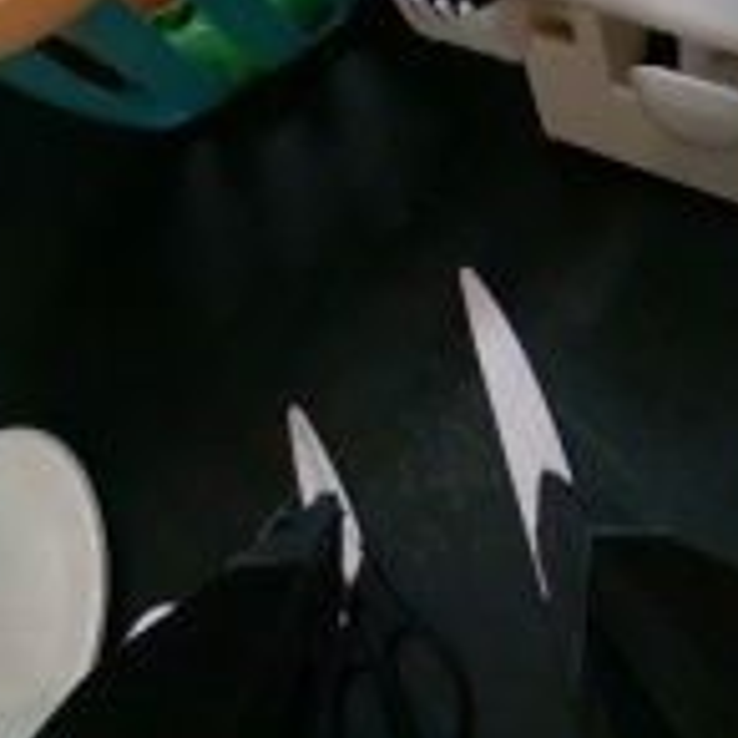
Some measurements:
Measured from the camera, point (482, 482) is 24.5 cm away.
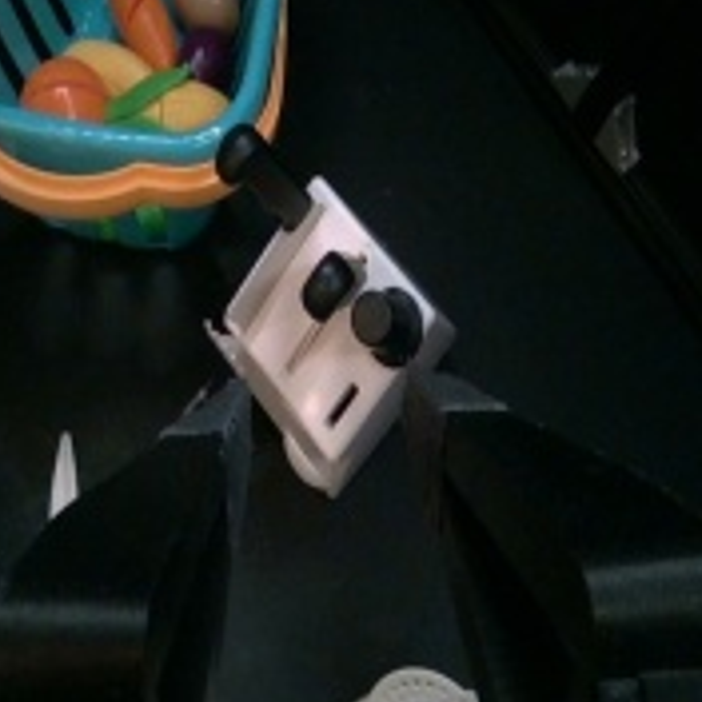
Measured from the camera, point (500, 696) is 10.6 cm away.
